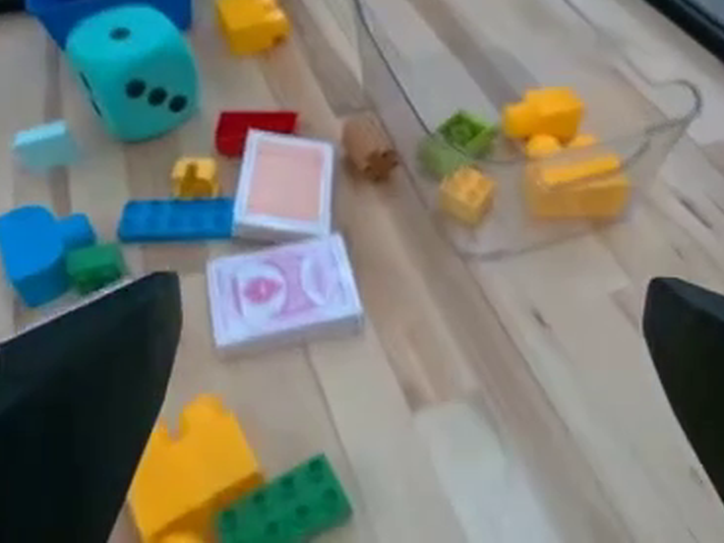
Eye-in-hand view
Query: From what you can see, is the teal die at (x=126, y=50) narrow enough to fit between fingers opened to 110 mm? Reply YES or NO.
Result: YES
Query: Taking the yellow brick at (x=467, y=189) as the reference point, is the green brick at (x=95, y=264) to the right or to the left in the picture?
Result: left
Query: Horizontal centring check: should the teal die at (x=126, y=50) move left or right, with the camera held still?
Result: right
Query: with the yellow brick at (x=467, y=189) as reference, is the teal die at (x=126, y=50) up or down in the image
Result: up
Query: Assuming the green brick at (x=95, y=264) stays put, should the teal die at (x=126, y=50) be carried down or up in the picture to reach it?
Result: down
